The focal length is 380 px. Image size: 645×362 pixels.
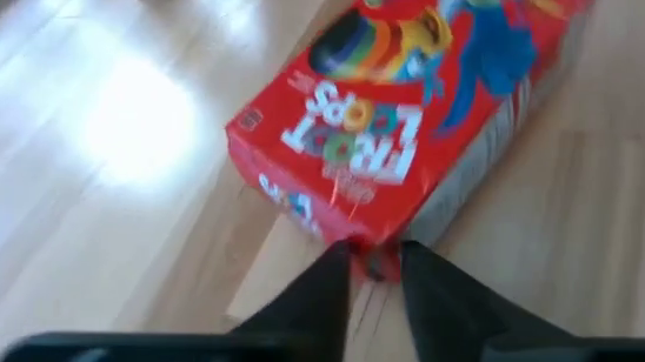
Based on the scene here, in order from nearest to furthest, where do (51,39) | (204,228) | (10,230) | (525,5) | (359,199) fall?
(359,199) < (525,5) < (204,228) < (10,230) < (51,39)

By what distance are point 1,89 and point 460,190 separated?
305 mm

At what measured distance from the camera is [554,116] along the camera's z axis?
0.14 metres

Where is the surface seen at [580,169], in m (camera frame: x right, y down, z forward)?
(0.092, -0.004, 0.129)

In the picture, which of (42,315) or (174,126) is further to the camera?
(174,126)

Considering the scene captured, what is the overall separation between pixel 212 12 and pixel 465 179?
204mm

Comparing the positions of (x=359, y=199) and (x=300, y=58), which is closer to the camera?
(x=359, y=199)

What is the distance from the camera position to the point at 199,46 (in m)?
0.23

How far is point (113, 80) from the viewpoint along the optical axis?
23.9cm

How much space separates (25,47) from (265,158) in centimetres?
27.8

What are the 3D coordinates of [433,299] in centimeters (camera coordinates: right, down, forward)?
(2.3, 2.5, 7.7)

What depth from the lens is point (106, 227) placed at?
18.0 centimetres

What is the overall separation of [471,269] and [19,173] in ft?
0.78

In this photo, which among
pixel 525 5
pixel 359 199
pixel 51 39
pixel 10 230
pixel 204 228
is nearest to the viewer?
pixel 359 199

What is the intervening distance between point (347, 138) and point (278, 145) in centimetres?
2.2

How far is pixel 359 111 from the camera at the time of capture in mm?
120

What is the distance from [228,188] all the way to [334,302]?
111 mm

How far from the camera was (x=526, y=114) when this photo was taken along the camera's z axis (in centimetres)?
13.3

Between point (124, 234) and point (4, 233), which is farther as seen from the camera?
point (4, 233)

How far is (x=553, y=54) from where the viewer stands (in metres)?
0.12

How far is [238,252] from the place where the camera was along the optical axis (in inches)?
6.02

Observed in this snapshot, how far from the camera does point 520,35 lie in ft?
0.40

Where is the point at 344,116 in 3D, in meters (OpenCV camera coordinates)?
(0.007, -0.020, 0.120)
